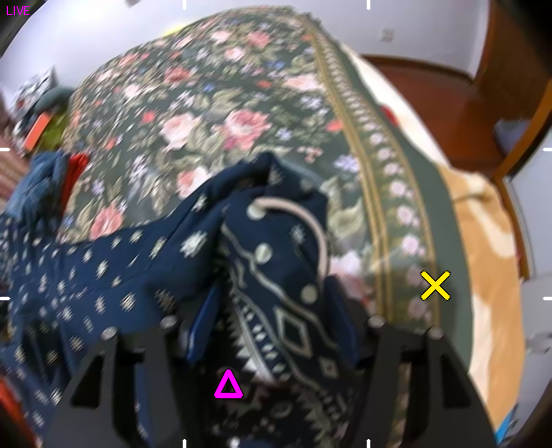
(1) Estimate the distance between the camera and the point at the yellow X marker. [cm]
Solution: roughly 8.6 centimetres
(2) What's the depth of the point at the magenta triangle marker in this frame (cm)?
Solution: roughly 9.1 centimetres
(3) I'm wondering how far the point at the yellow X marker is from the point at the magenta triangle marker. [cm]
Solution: roughly 12.4 centimetres
